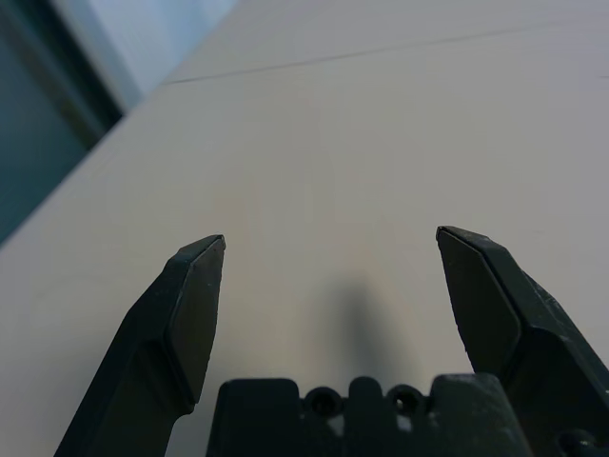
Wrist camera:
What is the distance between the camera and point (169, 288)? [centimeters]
Approximately 8.6 cm.
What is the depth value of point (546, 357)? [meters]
Approximately 0.074 m.
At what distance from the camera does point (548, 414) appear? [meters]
Approximately 0.072 m.
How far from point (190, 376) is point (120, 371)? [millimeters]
Approximately 19 mm.
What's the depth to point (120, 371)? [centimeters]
Approximately 7.0 cm.
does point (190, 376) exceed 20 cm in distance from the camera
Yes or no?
No.
